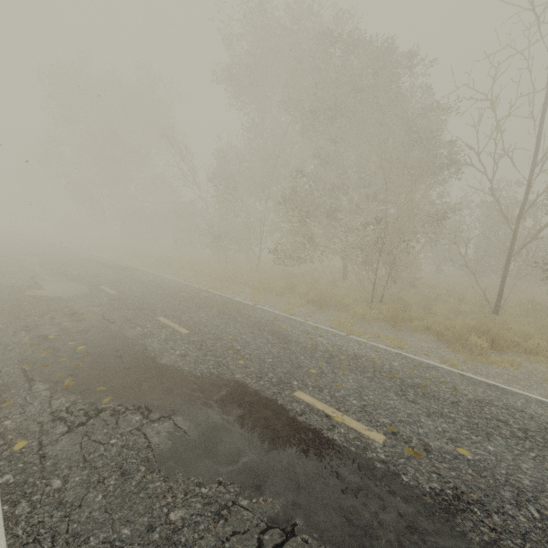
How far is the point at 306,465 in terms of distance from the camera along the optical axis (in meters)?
3.35

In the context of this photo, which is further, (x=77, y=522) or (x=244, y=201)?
(x=244, y=201)

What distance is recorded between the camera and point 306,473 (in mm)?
3243

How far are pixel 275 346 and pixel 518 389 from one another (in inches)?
203

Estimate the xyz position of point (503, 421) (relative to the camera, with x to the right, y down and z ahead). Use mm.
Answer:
(3598, 2308, 4491)

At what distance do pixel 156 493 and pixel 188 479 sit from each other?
0.33 metres

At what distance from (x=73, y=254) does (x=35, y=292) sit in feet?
40.9

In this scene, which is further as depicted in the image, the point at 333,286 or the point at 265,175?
the point at 265,175

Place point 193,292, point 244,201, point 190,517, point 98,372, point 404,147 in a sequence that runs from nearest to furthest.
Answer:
point 190,517 → point 98,372 → point 193,292 → point 404,147 → point 244,201

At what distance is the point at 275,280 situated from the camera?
53.2 ft

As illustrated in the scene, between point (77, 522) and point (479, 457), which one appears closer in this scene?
point (77, 522)

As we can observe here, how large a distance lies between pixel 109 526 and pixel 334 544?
2.02 metres

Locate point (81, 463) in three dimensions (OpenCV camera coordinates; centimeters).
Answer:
(-218, 214, 326)

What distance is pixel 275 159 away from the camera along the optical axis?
1788cm

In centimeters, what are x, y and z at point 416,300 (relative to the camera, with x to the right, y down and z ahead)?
(671, 124, 1344)

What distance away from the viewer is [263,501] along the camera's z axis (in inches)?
114

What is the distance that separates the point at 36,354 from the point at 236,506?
5.25m

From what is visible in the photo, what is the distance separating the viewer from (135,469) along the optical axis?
3.20 m

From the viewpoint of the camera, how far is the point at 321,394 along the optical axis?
4.82 metres

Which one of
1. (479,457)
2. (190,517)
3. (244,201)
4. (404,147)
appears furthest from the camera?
(244,201)

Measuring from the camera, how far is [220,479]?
3.12 meters

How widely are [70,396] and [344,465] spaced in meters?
4.12

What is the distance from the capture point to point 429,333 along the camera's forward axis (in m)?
9.34
